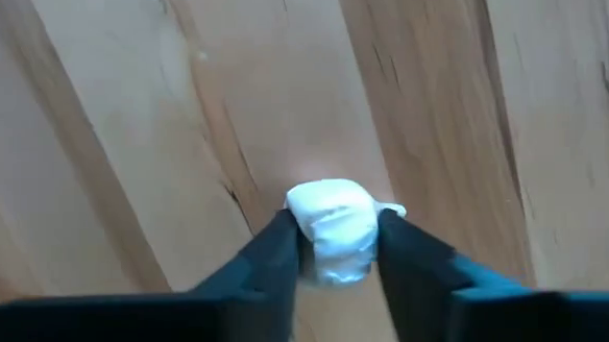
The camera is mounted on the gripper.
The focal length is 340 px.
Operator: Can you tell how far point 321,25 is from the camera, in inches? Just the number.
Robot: 4.0
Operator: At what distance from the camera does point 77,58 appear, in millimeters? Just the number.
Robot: 104
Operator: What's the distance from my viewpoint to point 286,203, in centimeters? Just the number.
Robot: 10.7
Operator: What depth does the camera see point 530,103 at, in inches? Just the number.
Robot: 4.3
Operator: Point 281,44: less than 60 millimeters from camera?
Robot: No
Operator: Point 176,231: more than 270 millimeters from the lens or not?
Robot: No
